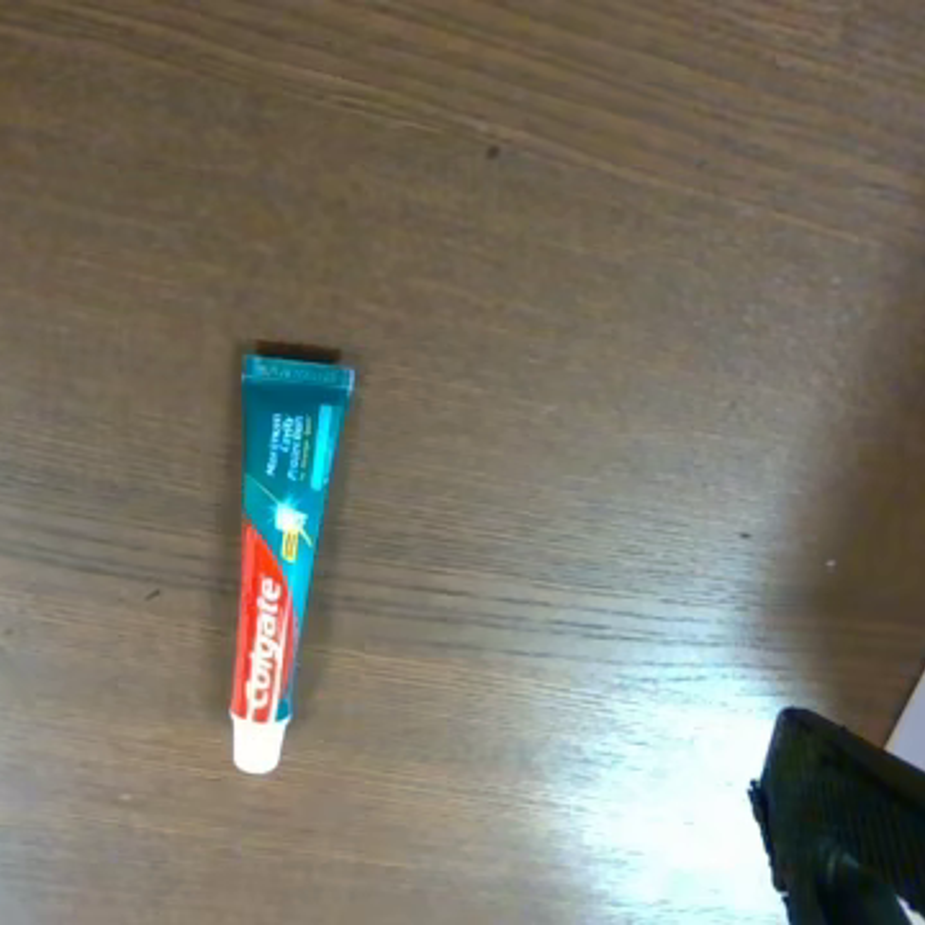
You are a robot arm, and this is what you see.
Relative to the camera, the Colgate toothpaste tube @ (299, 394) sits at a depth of 0.262 meters.
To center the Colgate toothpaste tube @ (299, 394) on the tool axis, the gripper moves 0.021 meters left and 0.024 meters down.
